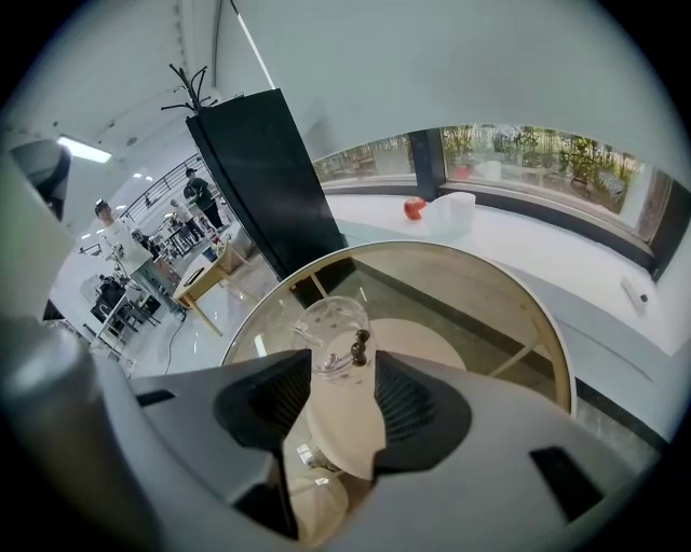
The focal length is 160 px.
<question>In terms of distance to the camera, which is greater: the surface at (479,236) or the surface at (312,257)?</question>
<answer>the surface at (312,257)</answer>
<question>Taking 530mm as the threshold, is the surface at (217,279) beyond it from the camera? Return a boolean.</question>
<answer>true</answer>
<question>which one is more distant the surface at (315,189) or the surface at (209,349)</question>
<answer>the surface at (209,349)</answer>
